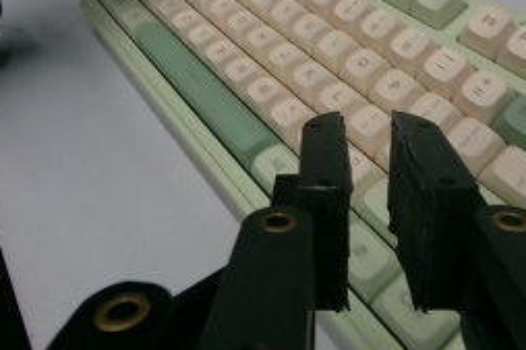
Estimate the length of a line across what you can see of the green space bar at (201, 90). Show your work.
True span: about 1.7 cm
Edges: (189, 103), (215, 77)
Span in the image = sqrt((215 - 189)^2 + (103 - 77)^2) = 37 px
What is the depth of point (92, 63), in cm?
28.2
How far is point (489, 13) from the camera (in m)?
0.185
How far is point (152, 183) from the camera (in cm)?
21.5
